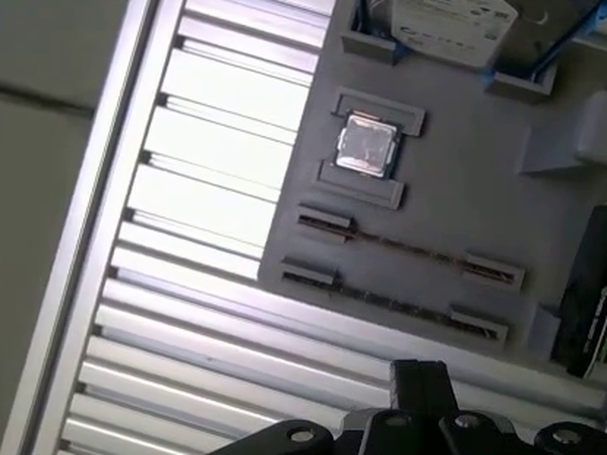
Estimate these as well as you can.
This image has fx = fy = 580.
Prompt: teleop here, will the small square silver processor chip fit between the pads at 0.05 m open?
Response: Yep.

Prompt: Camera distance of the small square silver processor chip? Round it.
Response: About 0.36 m.

